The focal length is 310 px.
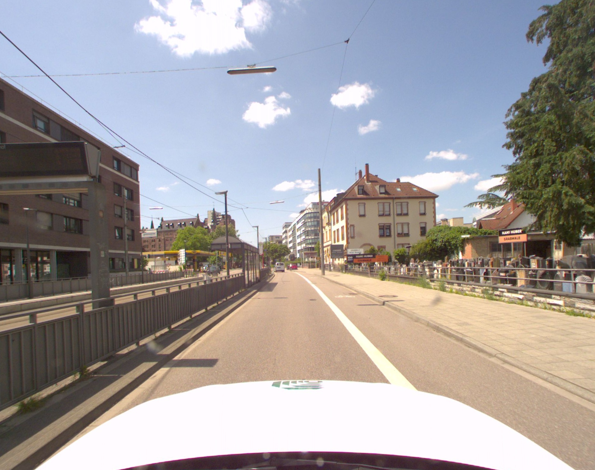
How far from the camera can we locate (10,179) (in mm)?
4645

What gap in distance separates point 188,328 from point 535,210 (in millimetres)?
11790

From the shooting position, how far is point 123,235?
3735 cm

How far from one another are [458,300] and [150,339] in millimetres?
8976

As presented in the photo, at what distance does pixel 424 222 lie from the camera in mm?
51046

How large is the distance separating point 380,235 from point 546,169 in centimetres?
4037

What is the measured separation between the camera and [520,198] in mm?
12726

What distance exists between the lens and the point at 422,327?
23.1 ft

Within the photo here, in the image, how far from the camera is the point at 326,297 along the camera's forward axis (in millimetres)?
13605

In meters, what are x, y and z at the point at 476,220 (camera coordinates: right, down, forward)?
(36.60, -2.83, 64.52)

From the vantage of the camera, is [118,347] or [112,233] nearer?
[118,347]

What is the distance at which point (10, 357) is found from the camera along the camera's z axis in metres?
2.92

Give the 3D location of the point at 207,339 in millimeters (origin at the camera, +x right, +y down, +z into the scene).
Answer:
(-1817, 2077, 6078)

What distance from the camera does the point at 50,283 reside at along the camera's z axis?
17335 mm

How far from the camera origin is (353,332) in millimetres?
6631

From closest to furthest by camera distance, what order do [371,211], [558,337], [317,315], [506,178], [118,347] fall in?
[118,347]
[558,337]
[317,315]
[506,178]
[371,211]

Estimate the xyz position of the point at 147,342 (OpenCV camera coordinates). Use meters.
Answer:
(-2.82, 2.00, 5.68)

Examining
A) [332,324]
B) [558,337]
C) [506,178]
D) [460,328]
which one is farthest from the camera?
[506,178]

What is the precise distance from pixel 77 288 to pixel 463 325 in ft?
71.8

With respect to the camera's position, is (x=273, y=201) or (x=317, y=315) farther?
(x=273, y=201)

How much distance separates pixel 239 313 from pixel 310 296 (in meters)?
5.29

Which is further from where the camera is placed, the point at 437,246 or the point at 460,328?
the point at 437,246

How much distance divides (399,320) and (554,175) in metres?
7.88
